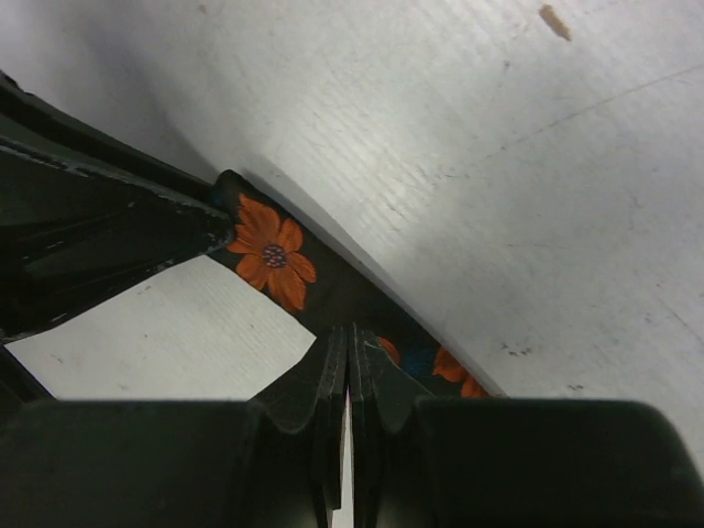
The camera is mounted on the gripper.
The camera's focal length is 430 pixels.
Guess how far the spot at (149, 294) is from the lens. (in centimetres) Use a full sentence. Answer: Measured from the camera, the spot at (149, 294) is 22.5 centimetres away.
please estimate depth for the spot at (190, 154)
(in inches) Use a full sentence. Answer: Along the camera's viewing axis, the spot at (190, 154) is 7.4 inches out.
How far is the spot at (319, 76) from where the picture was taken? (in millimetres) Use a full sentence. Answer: Looking through the camera, the spot at (319, 76) is about 156 millimetres away.
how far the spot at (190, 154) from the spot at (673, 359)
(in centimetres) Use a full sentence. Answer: As the crow flies, the spot at (190, 154) to the spot at (673, 359) is 20.2 centimetres.
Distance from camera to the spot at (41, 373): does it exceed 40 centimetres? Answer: no
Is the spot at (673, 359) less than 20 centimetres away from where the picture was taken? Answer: yes
